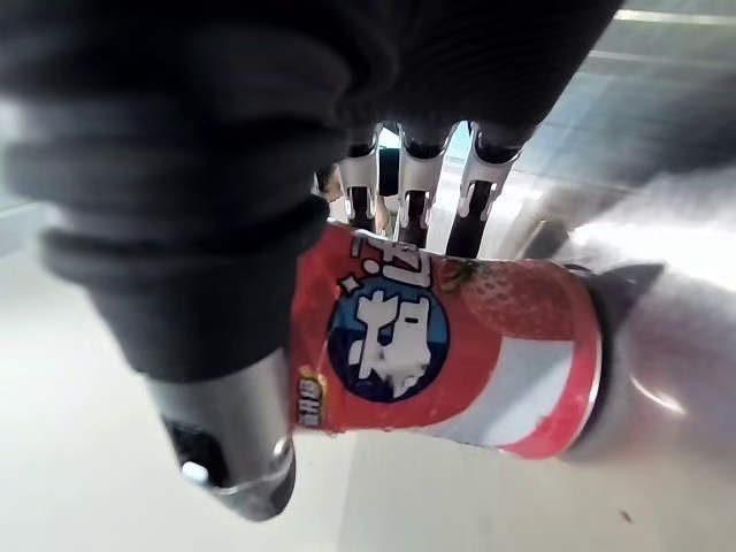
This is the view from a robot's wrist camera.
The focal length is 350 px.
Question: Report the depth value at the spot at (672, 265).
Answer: Roughly 3.7 in

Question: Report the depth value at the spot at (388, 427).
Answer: Roughly 3.6 in

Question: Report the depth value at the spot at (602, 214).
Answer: Roughly 4.7 in

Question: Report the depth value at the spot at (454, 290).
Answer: Roughly 3.8 in

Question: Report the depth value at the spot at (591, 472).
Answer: Roughly 4.3 in

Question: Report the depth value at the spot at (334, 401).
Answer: Roughly 3.4 in

